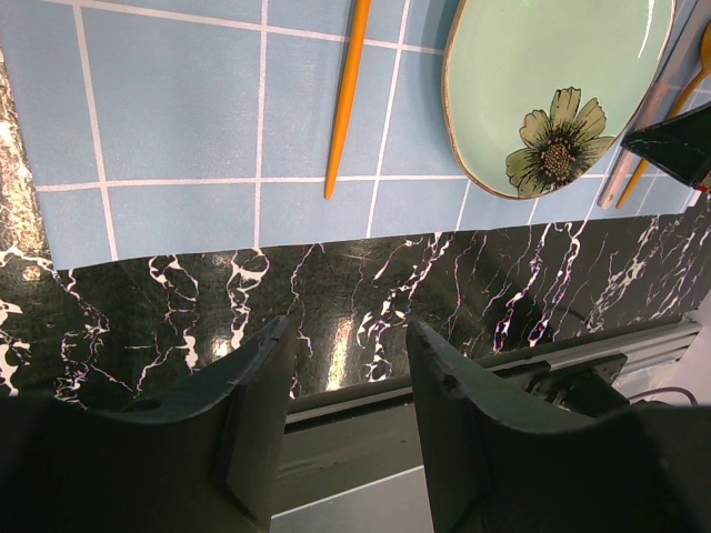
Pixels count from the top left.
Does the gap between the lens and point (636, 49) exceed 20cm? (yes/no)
yes

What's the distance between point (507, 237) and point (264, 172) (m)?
0.232m

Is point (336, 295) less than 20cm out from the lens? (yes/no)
no

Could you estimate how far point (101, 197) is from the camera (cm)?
22.8cm

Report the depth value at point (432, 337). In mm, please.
122mm

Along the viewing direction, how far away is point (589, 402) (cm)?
56.1cm

